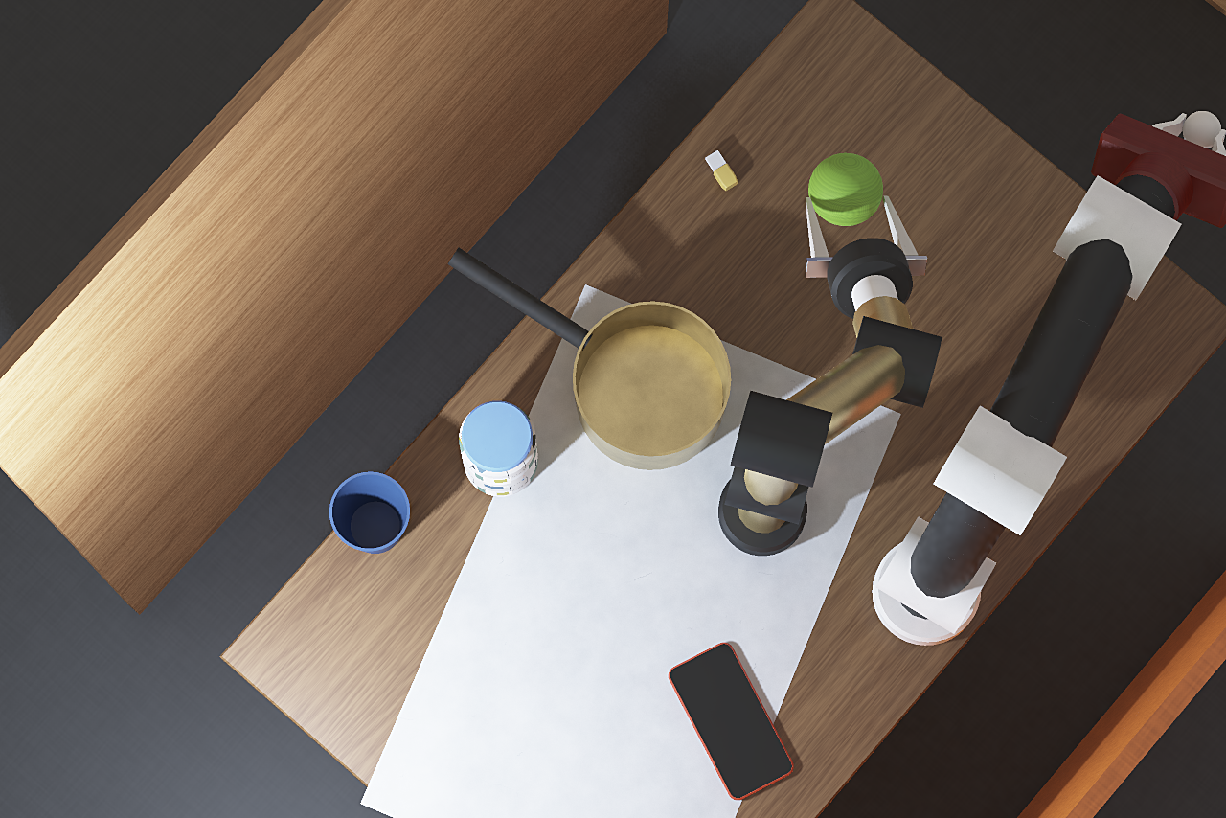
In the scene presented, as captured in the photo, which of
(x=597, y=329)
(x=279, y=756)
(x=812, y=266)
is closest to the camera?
(x=812, y=266)

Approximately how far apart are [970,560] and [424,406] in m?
1.225

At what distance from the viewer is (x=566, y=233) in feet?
14.939

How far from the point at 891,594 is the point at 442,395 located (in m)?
1.052

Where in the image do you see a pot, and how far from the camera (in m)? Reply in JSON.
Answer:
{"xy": [634, 374], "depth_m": 3.793}

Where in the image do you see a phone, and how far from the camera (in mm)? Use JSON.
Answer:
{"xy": [731, 721], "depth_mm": 3713}

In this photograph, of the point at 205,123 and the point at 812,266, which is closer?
the point at 812,266

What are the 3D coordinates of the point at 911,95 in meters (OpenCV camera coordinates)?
(0.334, -0.351, 3.862)

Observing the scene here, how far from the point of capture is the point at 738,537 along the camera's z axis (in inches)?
146.68

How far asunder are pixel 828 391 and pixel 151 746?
148.5 cm

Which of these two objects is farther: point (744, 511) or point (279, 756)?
point (279, 756)

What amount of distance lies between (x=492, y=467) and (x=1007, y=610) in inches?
41.81

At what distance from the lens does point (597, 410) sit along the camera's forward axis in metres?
3.785

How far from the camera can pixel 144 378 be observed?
3642 mm

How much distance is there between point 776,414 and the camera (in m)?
3.179

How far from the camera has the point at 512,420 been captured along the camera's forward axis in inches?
143.18

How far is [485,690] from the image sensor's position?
12.228 feet

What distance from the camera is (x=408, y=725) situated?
371.9 centimetres

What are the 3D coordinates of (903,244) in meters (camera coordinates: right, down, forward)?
(0.296, -0.167, 3.510)
